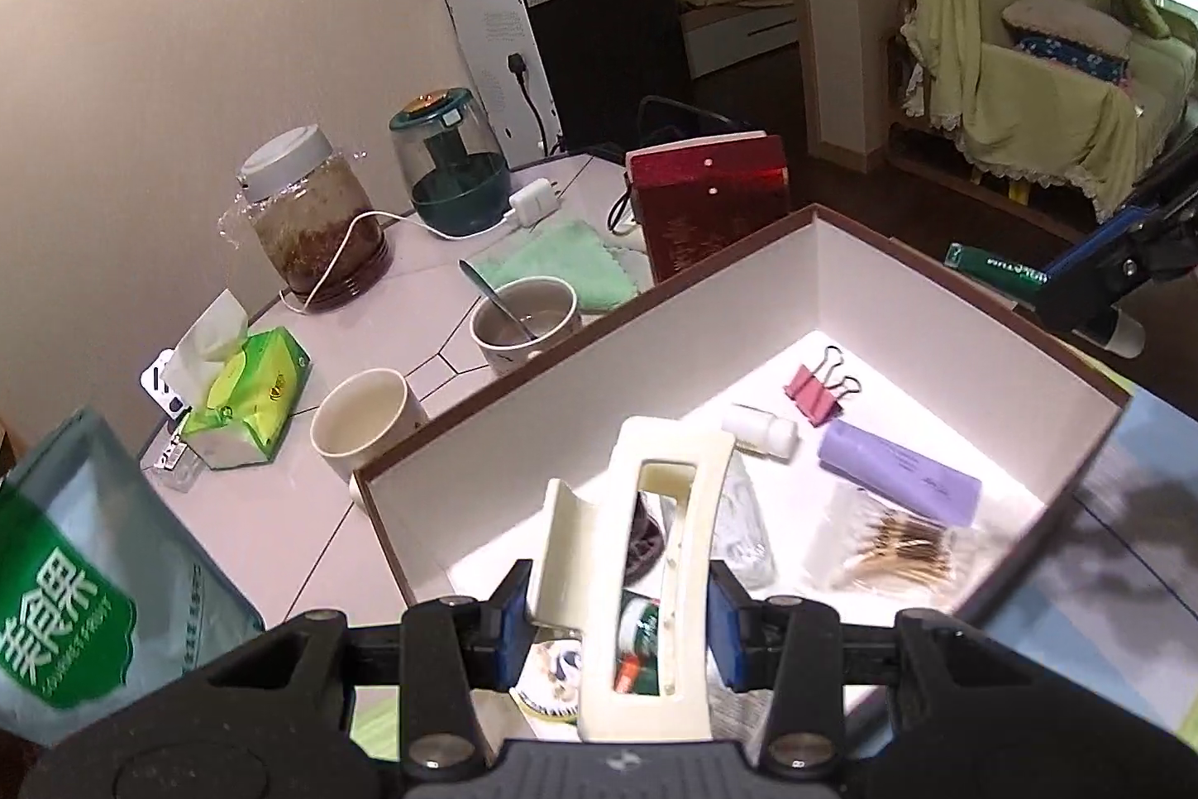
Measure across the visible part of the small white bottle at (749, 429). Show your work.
Physical size ≈ 5.3 cm
Edges: (721, 421), (799, 444)
Apparent size = sqrt((799 - 721)^2 + (444 - 421)^2) = 81 px
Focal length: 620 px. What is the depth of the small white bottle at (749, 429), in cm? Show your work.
Depth = focal length * physical size / apparent size = 620 * 5.3 / 81 = 40.6 cm
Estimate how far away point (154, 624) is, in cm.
22.4
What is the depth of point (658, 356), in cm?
38.9
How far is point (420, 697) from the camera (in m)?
0.070
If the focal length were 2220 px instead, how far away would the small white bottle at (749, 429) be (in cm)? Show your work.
Depth = focal length * physical size / apparent size = 2220 * 5.3 / 81 = 145.3 cm
